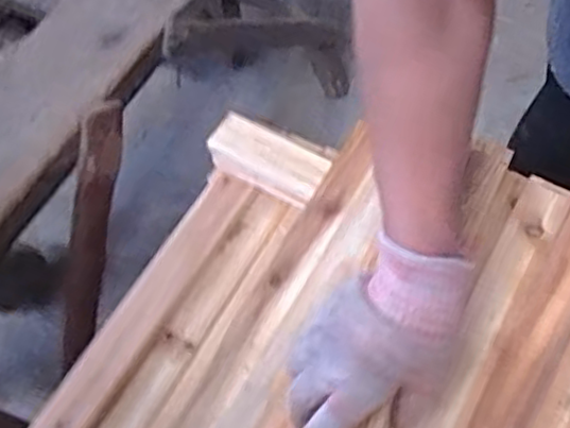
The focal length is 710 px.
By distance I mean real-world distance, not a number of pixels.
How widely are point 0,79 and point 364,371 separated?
604 millimetres

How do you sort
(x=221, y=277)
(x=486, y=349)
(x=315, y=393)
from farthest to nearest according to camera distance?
(x=221, y=277) > (x=486, y=349) > (x=315, y=393)

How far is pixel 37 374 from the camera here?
122.3 cm

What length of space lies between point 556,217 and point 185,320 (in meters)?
0.35

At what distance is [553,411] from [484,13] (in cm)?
30.7

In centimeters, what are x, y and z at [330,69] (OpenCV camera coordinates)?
(8.6, -26.0, 127.3)

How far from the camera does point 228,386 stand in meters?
0.58

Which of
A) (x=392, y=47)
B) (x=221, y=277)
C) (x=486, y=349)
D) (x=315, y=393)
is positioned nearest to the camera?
(x=392, y=47)

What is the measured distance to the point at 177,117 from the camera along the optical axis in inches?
54.82

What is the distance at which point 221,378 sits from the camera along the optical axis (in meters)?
0.59

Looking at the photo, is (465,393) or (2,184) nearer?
(465,393)

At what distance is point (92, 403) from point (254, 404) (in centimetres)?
17.1

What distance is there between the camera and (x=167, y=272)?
0.69 meters

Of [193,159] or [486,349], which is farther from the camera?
[193,159]

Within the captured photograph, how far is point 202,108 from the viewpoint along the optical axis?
1.40m

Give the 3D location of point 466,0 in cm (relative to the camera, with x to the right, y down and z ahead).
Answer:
(10.4, -12.2, 39.2)

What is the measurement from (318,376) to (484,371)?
141 millimetres

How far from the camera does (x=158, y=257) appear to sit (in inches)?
27.51

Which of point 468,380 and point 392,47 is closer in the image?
point 392,47

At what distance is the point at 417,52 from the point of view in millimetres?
409

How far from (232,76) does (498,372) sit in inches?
39.02

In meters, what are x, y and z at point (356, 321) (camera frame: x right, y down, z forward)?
(0.050, 0.073, 0.487)

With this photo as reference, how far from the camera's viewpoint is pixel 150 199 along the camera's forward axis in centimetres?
133.7
